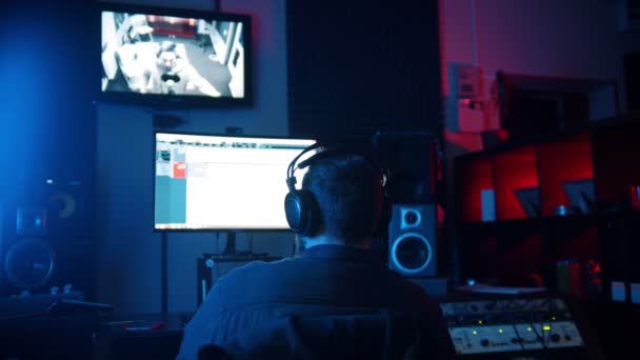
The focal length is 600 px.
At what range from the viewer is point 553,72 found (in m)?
3.56

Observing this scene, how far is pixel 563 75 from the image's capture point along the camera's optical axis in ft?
11.8

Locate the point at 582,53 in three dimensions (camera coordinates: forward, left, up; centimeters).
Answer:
(364, -161, 78)

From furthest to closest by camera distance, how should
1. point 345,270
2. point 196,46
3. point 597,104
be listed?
point 597,104
point 196,46
point 345,270

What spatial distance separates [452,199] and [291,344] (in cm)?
249

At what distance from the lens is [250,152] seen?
2.22 metres

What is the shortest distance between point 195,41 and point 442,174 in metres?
1.32

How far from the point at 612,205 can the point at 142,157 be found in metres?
1.95

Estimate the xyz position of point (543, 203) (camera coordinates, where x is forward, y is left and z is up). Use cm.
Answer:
(280, -105, -11)

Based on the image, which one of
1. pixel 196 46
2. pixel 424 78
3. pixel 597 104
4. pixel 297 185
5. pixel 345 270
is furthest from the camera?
pixel 597 104

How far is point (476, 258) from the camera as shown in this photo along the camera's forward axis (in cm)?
311

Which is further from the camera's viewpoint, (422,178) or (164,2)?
(164,2)

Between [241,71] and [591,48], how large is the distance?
7.44ft

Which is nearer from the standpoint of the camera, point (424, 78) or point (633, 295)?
point (633, 295)

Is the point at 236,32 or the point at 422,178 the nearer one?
the point at 422,178

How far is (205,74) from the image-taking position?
105 inches

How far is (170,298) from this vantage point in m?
2.59

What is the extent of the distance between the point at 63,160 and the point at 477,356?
1.66 metres

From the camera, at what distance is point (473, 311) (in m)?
1.85

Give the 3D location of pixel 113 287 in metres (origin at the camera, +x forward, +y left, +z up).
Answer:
(2.51, 0.87, -0.45)

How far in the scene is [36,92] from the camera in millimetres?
2301

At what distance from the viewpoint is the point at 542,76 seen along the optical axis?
3.53 m

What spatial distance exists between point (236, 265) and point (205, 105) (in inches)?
28.2
